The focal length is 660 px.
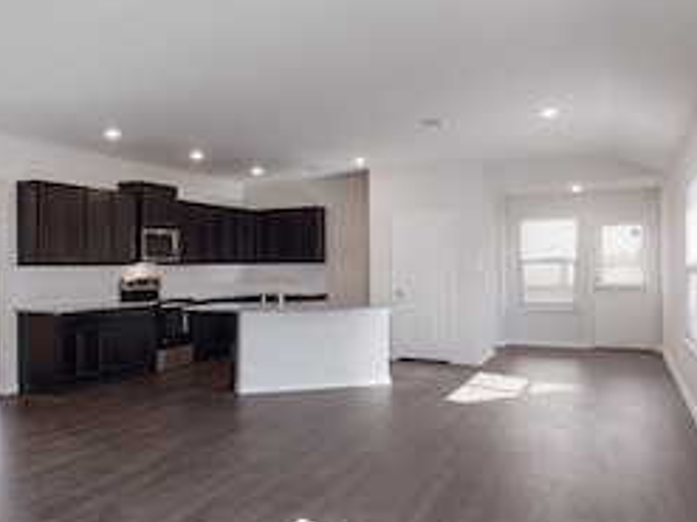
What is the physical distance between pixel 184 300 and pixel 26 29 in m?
5.55

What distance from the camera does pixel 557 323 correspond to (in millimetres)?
11015

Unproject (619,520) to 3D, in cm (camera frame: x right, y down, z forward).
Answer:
(134, 135, 352)

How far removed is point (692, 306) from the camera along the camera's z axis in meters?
6.76

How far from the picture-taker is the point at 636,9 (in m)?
3.72

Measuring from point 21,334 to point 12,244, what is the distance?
3.19 feet

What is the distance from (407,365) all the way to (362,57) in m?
5.22

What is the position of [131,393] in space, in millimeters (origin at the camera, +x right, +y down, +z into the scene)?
(-2363, 1421, 6622)

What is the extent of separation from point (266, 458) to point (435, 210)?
5.44 metres

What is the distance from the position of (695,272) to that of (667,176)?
2.99 metres

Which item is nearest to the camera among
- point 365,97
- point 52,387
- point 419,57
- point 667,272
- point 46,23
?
point 46,23

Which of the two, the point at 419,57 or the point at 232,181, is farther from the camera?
the point at 232,181

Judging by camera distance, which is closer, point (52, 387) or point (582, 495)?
point (582, 495)

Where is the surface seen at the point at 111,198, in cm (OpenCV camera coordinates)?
(-289, -72, 754)

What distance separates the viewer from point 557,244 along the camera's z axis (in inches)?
435

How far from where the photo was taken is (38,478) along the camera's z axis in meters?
3.82

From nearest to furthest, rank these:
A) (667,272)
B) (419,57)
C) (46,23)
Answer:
(46,23) < (419,57) < (667,272)

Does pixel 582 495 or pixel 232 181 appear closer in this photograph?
pixel 582 495

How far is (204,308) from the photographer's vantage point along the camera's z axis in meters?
7.83

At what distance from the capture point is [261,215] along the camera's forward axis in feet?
33.5

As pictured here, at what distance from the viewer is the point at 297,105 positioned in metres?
5.67

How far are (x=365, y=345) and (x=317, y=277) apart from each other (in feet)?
10.9

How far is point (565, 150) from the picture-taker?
839 centimetres
